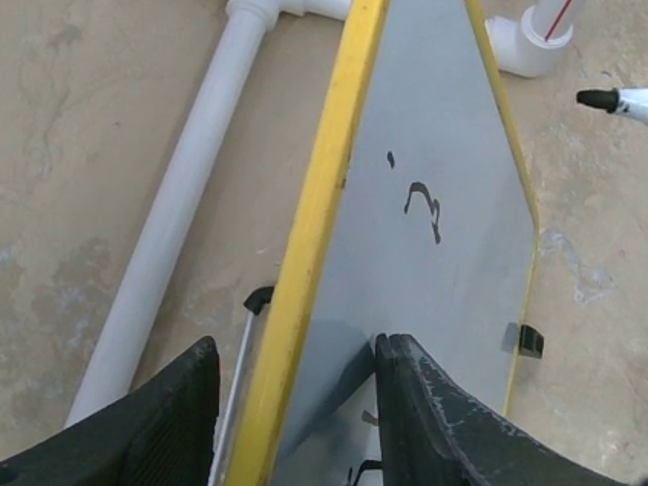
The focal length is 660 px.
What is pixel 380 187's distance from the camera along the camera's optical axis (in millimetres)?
140

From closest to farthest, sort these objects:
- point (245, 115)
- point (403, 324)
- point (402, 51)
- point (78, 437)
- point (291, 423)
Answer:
point (78, 437) < point (291, 423) < point (402, 51) < point (403, 324) < point (245, 115)

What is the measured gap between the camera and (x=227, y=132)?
0.434 m

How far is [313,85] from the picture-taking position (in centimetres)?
44.7

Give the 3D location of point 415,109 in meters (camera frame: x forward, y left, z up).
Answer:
(0.154, -0.022, 0.031)

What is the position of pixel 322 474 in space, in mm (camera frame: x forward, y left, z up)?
(133, 0, -46)

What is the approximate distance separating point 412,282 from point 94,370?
254mm

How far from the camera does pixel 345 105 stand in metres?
0.121

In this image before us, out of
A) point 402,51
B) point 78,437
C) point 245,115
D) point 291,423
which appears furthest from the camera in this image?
point 245,115

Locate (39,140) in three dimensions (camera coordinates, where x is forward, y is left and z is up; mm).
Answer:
(428, 183, 66)

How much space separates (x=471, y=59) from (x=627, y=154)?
11.78 inches

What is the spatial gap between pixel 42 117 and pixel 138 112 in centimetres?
6.2

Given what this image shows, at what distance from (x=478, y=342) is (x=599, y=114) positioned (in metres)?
0.266

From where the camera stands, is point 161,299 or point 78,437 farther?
point 161,299

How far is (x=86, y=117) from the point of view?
0.434 metres

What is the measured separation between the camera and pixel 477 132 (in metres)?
0.209

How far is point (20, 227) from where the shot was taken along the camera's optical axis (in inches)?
16.15

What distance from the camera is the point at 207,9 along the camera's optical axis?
1.514ft

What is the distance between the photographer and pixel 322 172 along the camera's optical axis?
118 mm

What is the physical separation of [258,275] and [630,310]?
0.770ft

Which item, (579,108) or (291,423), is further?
(579,108)

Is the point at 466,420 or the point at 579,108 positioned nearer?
the point at 466,420

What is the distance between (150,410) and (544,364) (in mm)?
344
